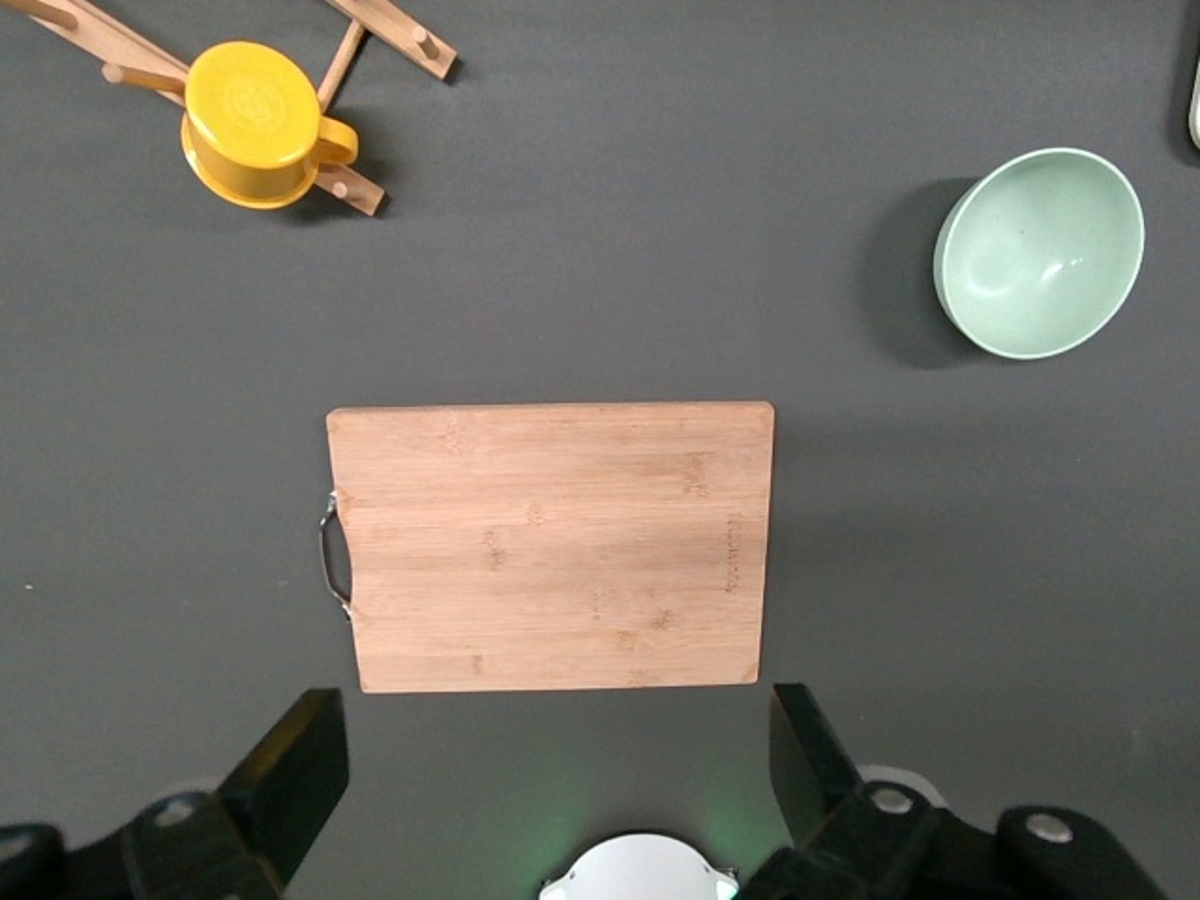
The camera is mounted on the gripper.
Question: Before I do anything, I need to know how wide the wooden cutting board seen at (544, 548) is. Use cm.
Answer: I'd say 32.4 centimetres.

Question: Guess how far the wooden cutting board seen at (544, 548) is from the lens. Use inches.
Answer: Its depth is about 22.3 inches.

